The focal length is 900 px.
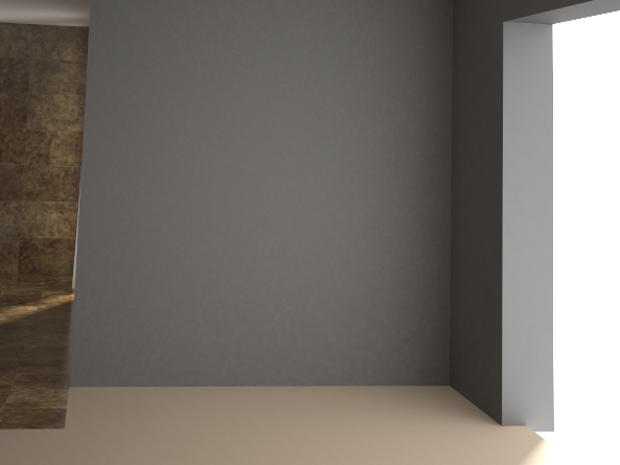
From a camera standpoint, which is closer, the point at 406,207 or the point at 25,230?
the point at 406,207

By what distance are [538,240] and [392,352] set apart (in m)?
1.23

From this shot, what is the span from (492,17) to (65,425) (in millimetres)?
3232

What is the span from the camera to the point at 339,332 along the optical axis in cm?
588

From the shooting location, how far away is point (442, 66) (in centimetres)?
584

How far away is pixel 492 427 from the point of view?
5321 mm

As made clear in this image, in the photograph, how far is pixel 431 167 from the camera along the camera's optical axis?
5.90 m

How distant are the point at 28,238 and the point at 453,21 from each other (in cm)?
517

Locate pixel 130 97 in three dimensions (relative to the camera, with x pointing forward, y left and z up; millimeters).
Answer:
(5412, 1089, 800)

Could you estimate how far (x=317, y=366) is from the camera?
231 inches

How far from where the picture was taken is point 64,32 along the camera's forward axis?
350 inches

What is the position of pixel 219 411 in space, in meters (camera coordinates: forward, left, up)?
(5.29, 0.51, -0.95)

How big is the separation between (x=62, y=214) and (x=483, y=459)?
5548mm

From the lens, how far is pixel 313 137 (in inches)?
224

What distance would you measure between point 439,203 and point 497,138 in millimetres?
800

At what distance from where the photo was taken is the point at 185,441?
4.79m

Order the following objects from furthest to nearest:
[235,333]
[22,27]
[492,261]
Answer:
[22,27] → [235,333] → [492,261]

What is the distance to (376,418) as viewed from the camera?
17.5 feet

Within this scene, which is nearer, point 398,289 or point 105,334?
point 105,334

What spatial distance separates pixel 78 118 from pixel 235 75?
13.0 feet

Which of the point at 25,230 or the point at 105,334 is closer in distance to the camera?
the point at 105,334

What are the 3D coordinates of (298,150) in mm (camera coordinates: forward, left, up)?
(5688, 69, 503)

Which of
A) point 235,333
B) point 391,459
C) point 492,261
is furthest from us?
point 235,333
